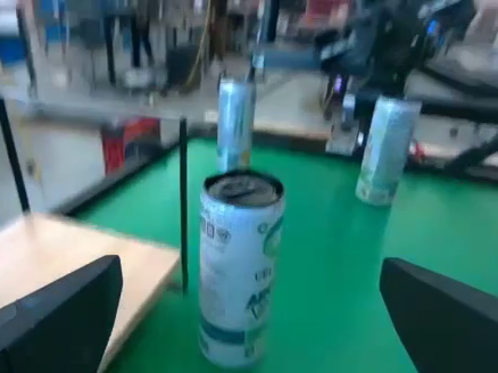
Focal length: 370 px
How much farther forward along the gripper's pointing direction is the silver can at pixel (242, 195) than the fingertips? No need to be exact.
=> 5 inches
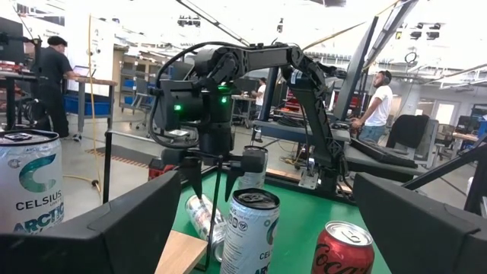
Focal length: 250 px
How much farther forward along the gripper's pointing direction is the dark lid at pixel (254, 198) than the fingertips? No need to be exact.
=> 6 inches
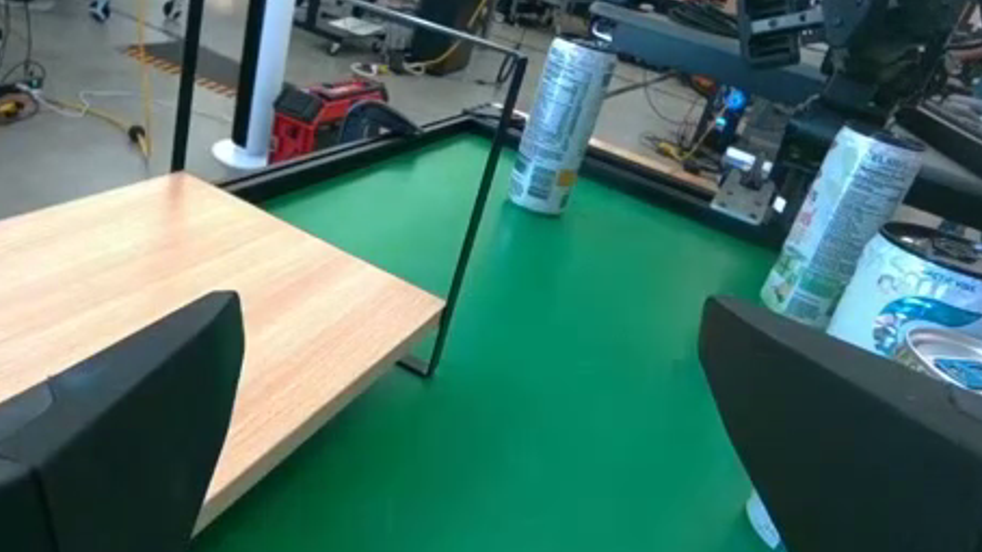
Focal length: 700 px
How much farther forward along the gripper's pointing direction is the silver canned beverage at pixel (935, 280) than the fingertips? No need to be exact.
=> 6 inches
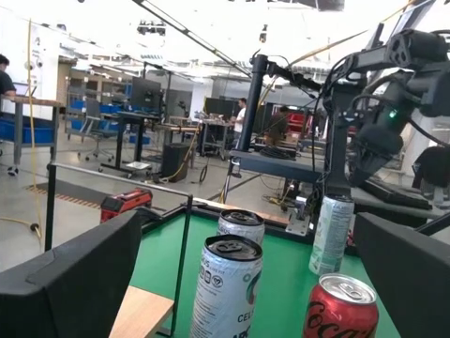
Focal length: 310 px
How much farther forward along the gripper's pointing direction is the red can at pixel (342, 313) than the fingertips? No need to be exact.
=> 5 inches
